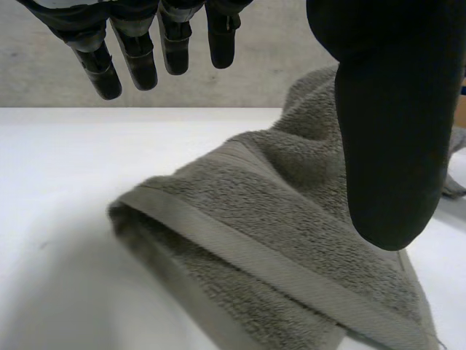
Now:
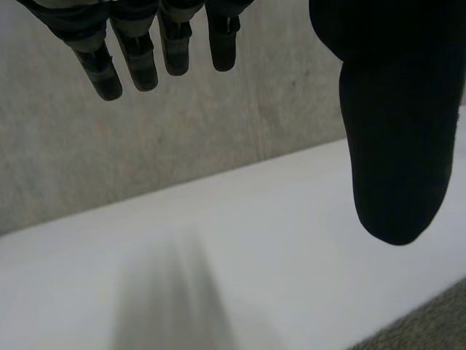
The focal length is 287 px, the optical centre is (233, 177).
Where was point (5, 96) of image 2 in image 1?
out of view
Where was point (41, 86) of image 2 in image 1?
out of view
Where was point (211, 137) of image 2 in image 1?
[77, 69]
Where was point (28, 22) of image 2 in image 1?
out of view
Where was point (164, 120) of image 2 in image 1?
[23, 35]
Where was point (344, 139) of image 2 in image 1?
[213, 108]
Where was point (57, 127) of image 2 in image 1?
out of view
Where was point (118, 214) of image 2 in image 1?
out of view
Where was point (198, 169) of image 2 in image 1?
[58, 97]
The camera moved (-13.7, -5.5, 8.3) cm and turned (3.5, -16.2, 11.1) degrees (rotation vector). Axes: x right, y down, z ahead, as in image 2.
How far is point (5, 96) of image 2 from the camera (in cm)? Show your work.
Same point in image 1: out of view, so can't triangulate
Estimated depth ≈ 48.1 cm
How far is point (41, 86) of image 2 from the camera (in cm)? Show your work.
Same point in image 1: out of view, so can't triangulate
Estimated depth ≈ 49.1 cm
